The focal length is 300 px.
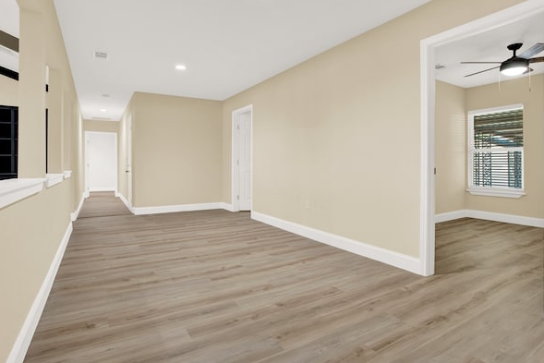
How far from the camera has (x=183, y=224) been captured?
525 centimetres

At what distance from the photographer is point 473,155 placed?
610cm

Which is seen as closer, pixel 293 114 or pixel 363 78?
pixel 363 78

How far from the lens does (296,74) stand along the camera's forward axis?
15.0ft

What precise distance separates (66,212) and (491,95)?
7534mm

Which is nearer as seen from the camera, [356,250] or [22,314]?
[22,314]

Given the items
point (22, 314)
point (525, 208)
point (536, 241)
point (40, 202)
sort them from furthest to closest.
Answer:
point (525, 208) > point (536, 241) > point (40, 202) > point (22, 314)

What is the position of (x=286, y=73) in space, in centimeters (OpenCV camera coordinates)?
(24, -175, 479)

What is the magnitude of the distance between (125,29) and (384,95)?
2.99m

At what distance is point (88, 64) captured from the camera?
453 centimetres

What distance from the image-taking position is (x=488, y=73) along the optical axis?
16.4 feet

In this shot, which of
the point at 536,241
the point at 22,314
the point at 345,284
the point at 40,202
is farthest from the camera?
the point at 536,241

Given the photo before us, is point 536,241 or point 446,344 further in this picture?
point 536,241

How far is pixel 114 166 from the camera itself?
11496mm

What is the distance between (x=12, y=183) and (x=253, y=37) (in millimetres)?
2887

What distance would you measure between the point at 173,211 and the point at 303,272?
4455 millimetres

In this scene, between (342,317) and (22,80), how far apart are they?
290 centimetres

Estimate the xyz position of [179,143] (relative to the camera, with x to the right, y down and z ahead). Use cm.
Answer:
(-209, -86, 669)

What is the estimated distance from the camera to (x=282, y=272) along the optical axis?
291cm

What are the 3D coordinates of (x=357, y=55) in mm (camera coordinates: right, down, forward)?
(1019, -1492, 3503)

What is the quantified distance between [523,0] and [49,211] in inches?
161

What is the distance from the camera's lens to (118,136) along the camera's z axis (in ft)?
34.9

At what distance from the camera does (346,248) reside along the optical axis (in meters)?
3.67
